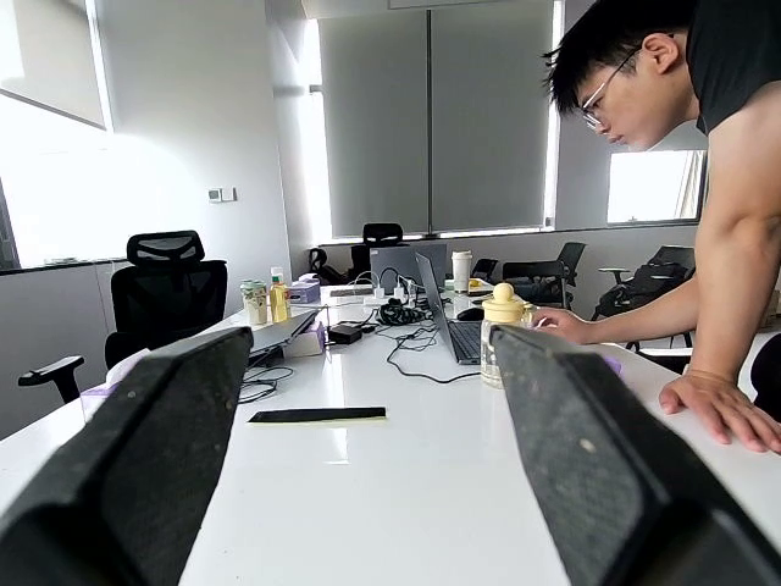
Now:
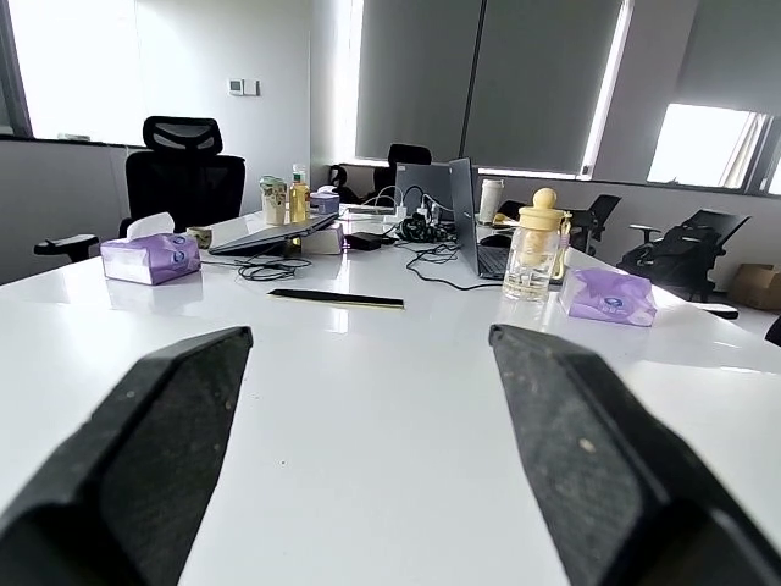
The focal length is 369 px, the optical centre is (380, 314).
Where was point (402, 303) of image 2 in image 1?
[384, 412]
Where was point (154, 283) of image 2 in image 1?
hidden
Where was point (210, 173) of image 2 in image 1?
[194, 278]
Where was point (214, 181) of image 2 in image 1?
[198, 285]
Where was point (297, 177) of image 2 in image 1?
[275, 279]
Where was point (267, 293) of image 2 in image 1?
[248, 421]
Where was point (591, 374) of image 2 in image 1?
on the gripper
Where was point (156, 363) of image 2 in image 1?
on the gripper
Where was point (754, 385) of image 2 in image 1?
[735, 465]
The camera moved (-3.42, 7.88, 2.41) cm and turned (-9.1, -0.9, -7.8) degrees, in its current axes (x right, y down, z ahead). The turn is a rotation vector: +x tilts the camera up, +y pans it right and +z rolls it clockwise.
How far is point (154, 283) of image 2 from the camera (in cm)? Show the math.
Match in image 1: hidden, so can't triangulate
Depth ≈ 60.2 cm
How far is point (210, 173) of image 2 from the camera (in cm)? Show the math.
Match in image 1: (194, 278)
Lens distortion: small
With the camera's turn undone = (194, 278) rotated by (9.1, 0.9, 7.8) degrees = (206, 193)
Shift in y = 193 − 173 = 20 px
Pixels from centre = 193 − 314 = -121 px
Depth = (focal length × move down − pixels from centre × move ahead) ÷ shift = (369 × 7.88 − (-121) × 2.41) ÷ 20 = (2907.72 − (-291.61)) ÷ 20 = 3199.33 ÷ 20 = 160.0 cm
